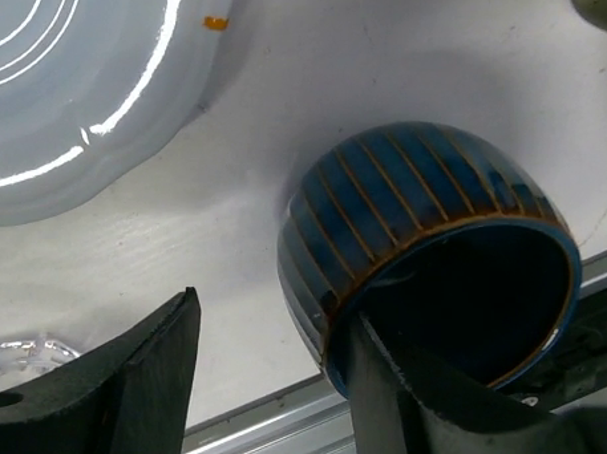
Q: To spot the blue cup near the beginning of an edge-to-edge sweep of the photo, should the sweep begin at the left or right edge?
A: Right
Q: In a selfie-style mirrored version of this photo, is the blue cup on the left side?
A: Yes
